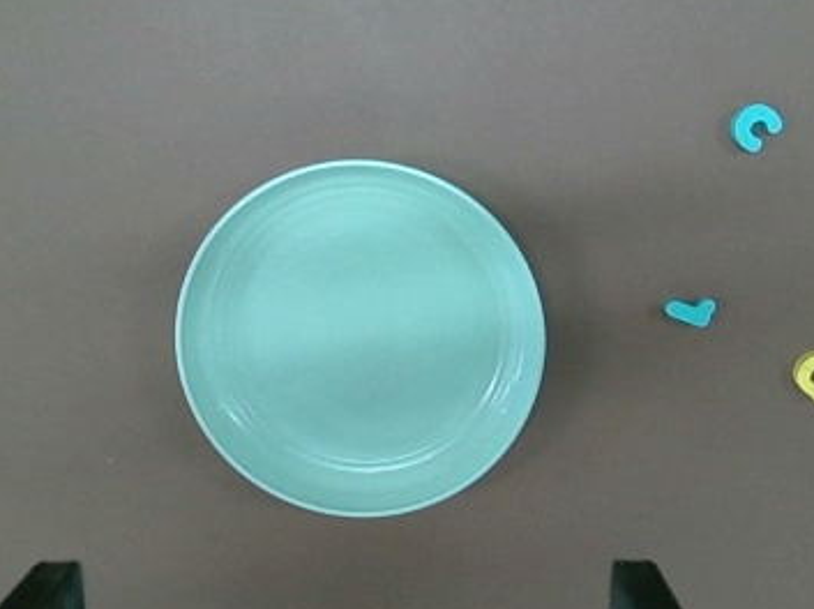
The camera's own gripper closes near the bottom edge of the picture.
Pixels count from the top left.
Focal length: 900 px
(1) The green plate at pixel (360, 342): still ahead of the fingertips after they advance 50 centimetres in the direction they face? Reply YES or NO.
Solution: NO.
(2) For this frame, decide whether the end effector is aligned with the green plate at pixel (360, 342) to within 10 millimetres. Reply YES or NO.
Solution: NO.
